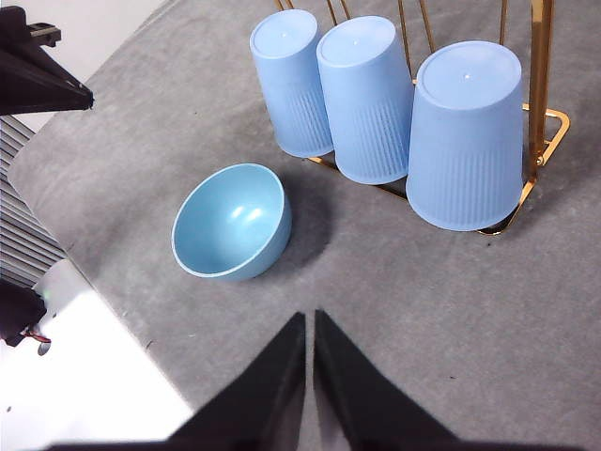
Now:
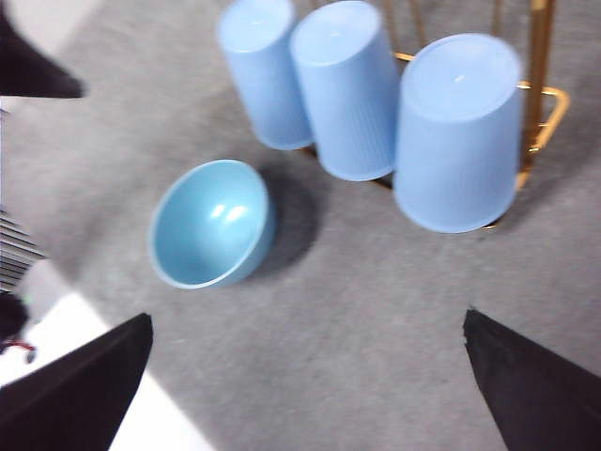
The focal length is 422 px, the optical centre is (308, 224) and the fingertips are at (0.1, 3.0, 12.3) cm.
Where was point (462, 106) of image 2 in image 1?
[469, 98]
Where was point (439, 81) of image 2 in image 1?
[449, 78]
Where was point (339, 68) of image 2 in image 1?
[358, 70]
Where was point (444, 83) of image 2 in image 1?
[454, 79]
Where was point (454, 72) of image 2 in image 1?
[463, 71]
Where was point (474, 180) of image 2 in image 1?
[481, 172]
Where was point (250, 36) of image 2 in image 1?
[278, 44]
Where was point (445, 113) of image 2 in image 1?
[453, 103]
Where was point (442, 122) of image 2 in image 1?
[451, 111]
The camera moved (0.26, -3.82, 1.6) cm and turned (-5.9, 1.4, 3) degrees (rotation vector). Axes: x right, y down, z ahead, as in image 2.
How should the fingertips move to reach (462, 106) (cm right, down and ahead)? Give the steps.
Same point in image 1: (469, 98)
Lens distortion: small
Without the rotation = (469, 98) rotated by (5.9, -1.4, -3) degrees = (455, 42)
Disparity in y = 42 − 106 = -64 px
Pixels from centre = 42 − 224 = -182 px
Depth = (focal length × move down − pixels from centre × move ahead) ÷ disparity = (422 × (-3.82) − (-182) × 1.6) ÷ (-64) = (-1612.04 − (-291.2)) ÷ (-64) = -1320.84 ÷ (-64) = 20.6 cm
Right of the camera = (x − centre x) × depth ÷ focal length = (462 − 308) × 20.6 ÷ 422 = 7.5 cm
Down from the camera = (y − centre y) × depth ÷ focal length = (106 − 224) × 20.6 ÷ 422 = -5.8 cm
From the fingertips = (right, down, depth) − fingertips = (7.5, -5.8, 20.6) − (0.1, 3.0, 12.3) = (7.4, -8.8, 8.3) cm
Between the fingers? no
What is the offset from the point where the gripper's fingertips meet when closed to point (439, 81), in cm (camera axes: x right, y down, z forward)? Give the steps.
Same point in image 1: (449, 78)
Lens distortion: small
Without the rotation = (449, 78) rotated by (5.9, -1.4, -3) degrees = (434, 21)
Disparity in y = 21 − 81 = -60 px
Pixels from centre = 21 − 224 = -203 px
Depth = (focal length × move down − pixels from centre × move ahead) ÷ disparity = (422 × (-3.82) − (-203) × 1.6) ÷ (-60) = (-1612.04 − (-324.8)) ÷ (-60) = -1287.24 ÷ (-60) = 21.5 cm
Right of the camera = (x − centre x) × depth ÷ focal length = (439 − 308) × 21.5 ÷ 422 = 6.7 cm
Down from the camera = (y − centre y) × depth ÷ focal length = (81 − 224) × 21.5 ÷ 422 = -7.3 cm
From the fingertips = (right, down, depth) − fingertips = (6.7, -7.3, 21.5) − (0.1, 3.0, 12.3) = (6.6, -10.3, 9.2) cm
Between the fingers? no
